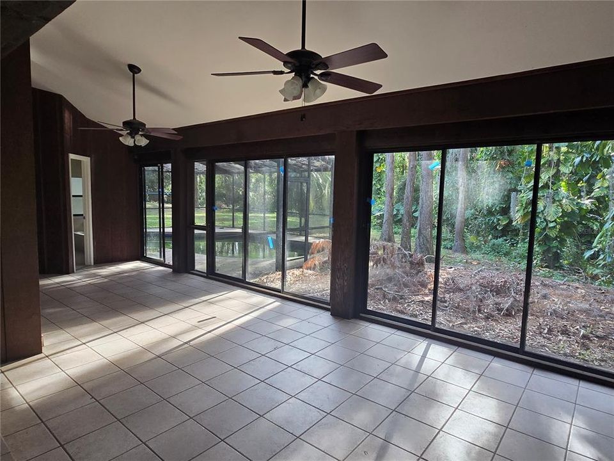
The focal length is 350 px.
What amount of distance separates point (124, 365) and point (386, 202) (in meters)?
3.26

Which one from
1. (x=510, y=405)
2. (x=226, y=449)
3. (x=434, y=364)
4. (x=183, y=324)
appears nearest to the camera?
(x=226, y=449)

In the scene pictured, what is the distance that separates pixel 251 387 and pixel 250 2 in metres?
3.10

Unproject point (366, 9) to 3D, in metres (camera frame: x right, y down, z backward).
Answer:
(0.45, -1.67, -2.63)

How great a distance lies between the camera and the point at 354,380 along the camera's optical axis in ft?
9.66

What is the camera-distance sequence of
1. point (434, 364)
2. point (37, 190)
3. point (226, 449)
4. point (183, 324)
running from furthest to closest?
point (37, 190)
point (183, 324)
point (434, 364)
point (226, 449)

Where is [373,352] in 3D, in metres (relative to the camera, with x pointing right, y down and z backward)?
(0.66, 1.22, -3.47)

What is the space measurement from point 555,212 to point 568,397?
157 centimetres

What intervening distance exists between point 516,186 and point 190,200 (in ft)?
17.4

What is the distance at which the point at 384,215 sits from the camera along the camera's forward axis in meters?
4.30

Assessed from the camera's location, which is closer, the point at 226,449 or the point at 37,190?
the point at 226,449

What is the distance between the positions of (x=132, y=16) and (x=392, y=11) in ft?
7.88

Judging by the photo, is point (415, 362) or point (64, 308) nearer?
point (415, 362)

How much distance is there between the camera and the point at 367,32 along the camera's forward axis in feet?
9.53

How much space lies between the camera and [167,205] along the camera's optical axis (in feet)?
23.4

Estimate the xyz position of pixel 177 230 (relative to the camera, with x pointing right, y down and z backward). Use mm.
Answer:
(-2470, -6, -6629)

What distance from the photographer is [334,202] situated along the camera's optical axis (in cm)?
446

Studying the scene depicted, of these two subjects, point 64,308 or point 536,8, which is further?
point 64,308

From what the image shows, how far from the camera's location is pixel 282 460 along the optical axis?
80.7 inches

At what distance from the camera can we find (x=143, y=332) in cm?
383

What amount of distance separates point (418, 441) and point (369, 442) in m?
0.32

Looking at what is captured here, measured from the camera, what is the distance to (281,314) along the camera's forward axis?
4547mm

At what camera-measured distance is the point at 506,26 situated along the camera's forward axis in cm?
254
